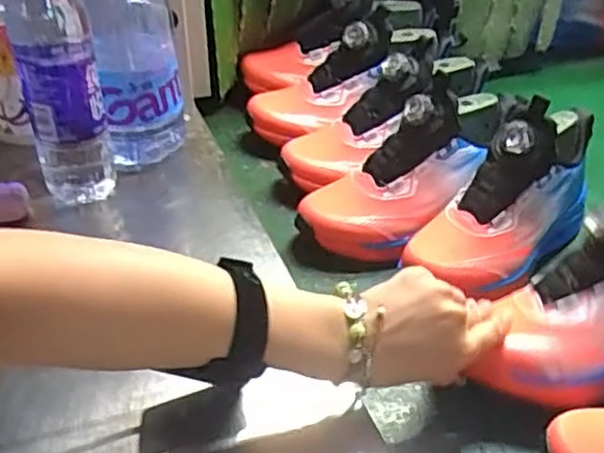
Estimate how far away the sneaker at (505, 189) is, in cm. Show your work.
Edge pixels: (590, 113), (455, 286)
True size across the line of sight: about 20.3 cm
Size in the image = sqrt((590 - 455)^2 + (286 - 113)^2) = 219 px
Focal length: about 690 px
Distance = focal length * true size / size in the image = 690 * 20.3 / 219 = 64.0 cm
